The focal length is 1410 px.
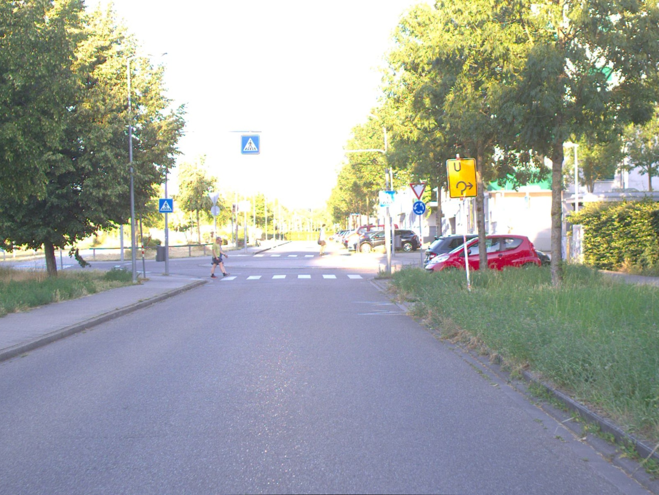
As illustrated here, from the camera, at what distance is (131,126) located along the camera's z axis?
43.8m

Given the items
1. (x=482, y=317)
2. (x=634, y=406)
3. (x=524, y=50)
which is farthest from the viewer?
(x=524, y=50)

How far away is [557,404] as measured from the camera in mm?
12452

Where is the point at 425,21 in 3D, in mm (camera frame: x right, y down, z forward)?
(2564, -6008, 37728)

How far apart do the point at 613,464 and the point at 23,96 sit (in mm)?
19447

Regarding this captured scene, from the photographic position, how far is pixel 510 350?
15591 millimetres

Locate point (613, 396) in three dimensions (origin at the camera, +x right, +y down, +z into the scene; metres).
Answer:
(2.31, 1.20, 11.48)

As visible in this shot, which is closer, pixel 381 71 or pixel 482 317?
pixel 482 317

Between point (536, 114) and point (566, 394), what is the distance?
1250 cm

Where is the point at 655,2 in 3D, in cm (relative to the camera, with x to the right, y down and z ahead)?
(617, -461, 2674)

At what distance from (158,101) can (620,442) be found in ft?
124

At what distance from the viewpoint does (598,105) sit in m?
25.4

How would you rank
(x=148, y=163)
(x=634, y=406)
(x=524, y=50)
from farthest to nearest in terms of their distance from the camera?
(x=148, y=163) > (x=524, y=50) > (x=634, y=406)

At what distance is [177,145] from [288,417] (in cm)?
3422

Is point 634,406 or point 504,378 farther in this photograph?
point 504,378

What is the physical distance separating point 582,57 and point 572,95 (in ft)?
2.75

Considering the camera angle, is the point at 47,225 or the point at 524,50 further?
the point at 47,225

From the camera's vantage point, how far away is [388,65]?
38.3 metres

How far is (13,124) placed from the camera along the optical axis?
27.2 metres

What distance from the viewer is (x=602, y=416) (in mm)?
10918

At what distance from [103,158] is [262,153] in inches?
624

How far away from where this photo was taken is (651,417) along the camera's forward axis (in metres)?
9.84

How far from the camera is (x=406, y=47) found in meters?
38.4
